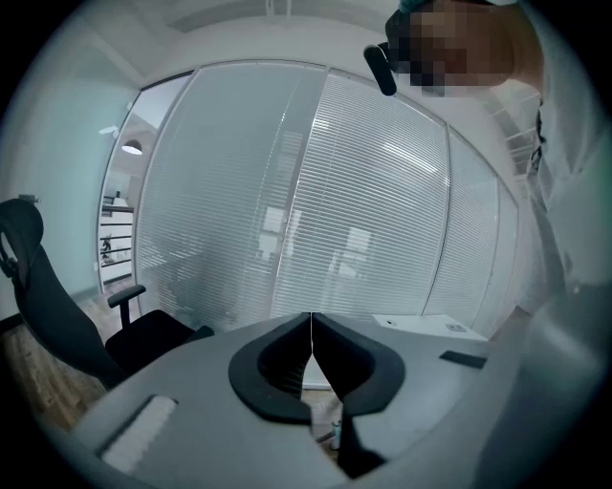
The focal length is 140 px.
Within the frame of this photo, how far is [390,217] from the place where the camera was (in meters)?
0.759

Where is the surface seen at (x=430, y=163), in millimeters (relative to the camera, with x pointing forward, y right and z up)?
(741, 841, 553)

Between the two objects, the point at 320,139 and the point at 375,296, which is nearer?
the point at 320,139

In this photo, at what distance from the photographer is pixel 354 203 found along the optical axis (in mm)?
743

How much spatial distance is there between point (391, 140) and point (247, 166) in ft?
2.894

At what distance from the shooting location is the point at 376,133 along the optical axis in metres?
0.710

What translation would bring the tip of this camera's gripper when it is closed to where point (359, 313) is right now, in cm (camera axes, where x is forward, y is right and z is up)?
(68.7, 29.7, -37.1)

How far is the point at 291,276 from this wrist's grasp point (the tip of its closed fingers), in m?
0.670

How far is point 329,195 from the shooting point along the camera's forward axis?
0.735 metres

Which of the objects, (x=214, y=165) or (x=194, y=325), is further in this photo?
(x=194, y=325)

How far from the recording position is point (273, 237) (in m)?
0.740

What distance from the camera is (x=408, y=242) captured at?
778mm

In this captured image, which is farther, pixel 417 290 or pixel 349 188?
pixel 417 290

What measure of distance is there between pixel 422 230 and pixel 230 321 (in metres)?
1.320

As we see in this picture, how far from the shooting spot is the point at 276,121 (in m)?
0.679

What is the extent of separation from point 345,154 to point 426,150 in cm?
63.5

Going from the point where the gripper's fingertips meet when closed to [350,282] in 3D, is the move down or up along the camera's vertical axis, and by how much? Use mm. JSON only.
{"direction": "down", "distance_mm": 163}

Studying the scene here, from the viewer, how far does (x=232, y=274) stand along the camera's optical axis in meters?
0.738

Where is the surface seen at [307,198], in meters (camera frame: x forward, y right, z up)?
(0.731, -0.006, 0.238)

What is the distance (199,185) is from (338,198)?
2.589ft

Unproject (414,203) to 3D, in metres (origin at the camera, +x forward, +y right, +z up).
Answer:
(0.760, 0.654, 0.247)

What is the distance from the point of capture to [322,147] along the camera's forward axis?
709mm

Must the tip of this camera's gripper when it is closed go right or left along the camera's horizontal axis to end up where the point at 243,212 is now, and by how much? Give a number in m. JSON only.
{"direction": "left", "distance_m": 0.353}

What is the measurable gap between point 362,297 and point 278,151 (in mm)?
957

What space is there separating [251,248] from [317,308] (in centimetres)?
49.3
